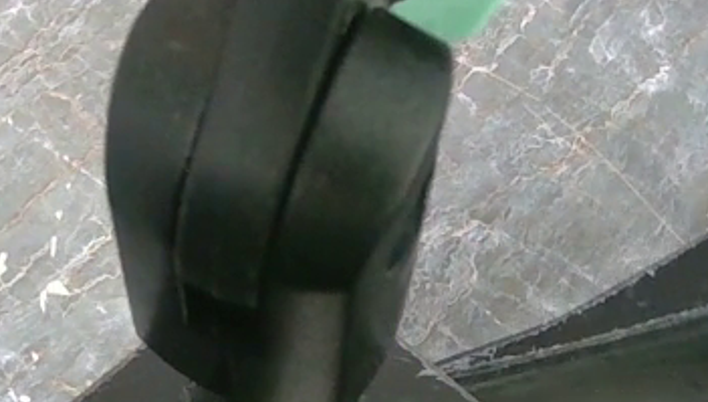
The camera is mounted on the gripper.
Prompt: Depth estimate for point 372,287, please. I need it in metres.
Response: About 0.072 m.

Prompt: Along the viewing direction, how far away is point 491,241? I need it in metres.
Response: About 0.358 m.

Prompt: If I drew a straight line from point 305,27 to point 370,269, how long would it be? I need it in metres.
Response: About 0.020 m.

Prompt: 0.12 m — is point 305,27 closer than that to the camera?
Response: Yes.

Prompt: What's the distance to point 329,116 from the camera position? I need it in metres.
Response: About 0.064 m.

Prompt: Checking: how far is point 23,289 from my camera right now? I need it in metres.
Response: About 0.324 m.

